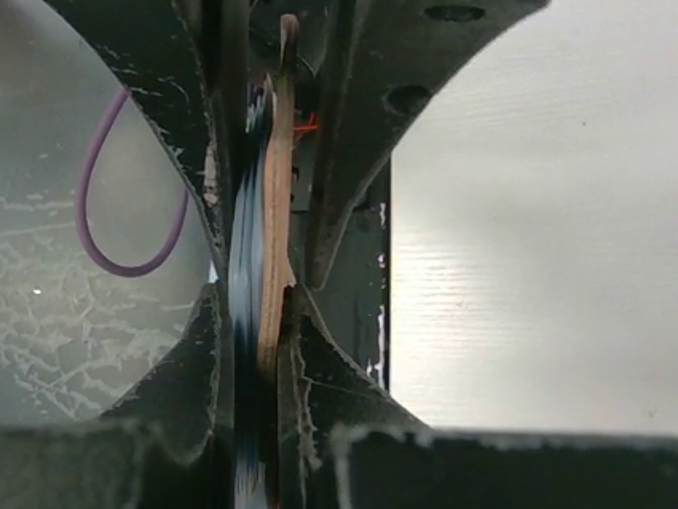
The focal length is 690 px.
- How far into the scene is pixel (495, 90), counting from the camera?
- ~46.4 centimetres.
- Looking at this photo, what's the depth of pixel (125, 160)?
- ~54.4 centimetres.
- Give me the range from the camera to pixel (94, 37).
- ~10.2 centimetres.
- am i right that pixel (147, 80) is further from camera than pixel (0, 67)
- No.
- Range to pixel (375, 264)?
- ~45.8 centimetres.
